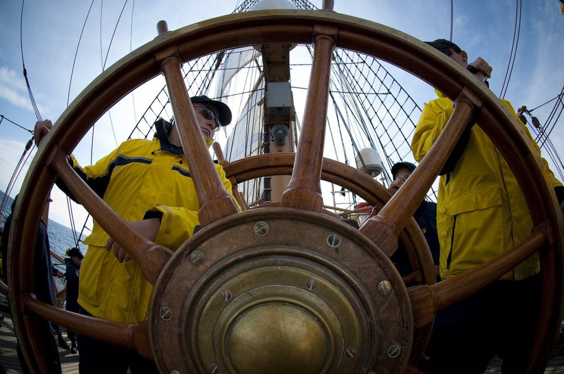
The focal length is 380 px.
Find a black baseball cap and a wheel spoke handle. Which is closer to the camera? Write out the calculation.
Black baseball cap: pixel (218, 106), depth ≈ 192.4 cm
Wheel spoke handle: pixel (312, 129), depth ≈ 101.2 cm
Compare the depths: 101.2 < 192.4
Closer: wheel spoke handle
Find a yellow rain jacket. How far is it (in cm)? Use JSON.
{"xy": [133, 200], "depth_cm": 146.0}
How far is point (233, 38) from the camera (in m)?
1.132
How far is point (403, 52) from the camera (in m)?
1.117
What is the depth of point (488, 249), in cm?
131.4
